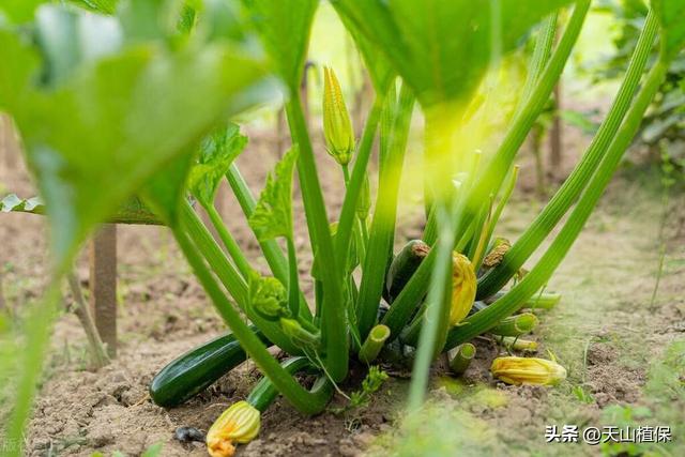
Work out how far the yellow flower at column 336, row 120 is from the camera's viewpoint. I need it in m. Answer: Approx. 1.31 m
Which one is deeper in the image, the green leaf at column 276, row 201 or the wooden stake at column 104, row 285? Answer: The wooden stake
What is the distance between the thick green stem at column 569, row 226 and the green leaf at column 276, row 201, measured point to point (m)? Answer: Approx. 0.31 m
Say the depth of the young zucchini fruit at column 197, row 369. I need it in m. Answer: Approx. 1.37 m
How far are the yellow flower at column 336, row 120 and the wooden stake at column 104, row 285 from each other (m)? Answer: Approx. 0.66 m
